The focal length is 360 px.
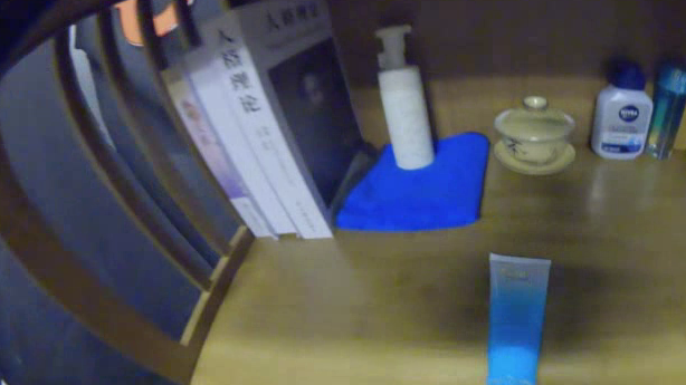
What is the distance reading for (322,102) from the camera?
1.166ft

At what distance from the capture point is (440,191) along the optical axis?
33.9 cm

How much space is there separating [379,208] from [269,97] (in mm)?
158

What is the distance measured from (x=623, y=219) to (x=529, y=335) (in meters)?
0.18

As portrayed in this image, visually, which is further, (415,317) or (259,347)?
(259,347)

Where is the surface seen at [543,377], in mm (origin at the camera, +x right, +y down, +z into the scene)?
(116, 130, 166)

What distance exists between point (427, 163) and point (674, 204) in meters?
0.27

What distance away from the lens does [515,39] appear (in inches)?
12.26

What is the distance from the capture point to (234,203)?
0.37m

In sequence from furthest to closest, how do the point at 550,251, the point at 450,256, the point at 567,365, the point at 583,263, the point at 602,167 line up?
the point at 602,167 > the point at 450,256 > the point at 550,251 > the point at 583,263 > the point at 567,365

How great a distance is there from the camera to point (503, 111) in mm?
366

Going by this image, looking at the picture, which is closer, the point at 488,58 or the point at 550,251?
the point at 550,251

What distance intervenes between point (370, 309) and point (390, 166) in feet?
0.66

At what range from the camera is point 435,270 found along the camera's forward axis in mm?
276

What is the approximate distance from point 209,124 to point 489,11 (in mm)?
285

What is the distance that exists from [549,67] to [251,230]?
0.38m

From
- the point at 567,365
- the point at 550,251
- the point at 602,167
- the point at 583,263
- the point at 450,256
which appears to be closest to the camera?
the point at 567,365

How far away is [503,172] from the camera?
0.36 metres

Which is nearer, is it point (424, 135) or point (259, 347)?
point (259, 347)

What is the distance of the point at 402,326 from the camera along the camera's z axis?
24.1 centimetres

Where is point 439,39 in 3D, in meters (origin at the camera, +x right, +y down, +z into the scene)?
(0.081, -0.189, 0.341)

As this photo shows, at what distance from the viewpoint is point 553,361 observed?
17.2 centimetres

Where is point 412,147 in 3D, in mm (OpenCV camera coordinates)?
(73, -56, 385)
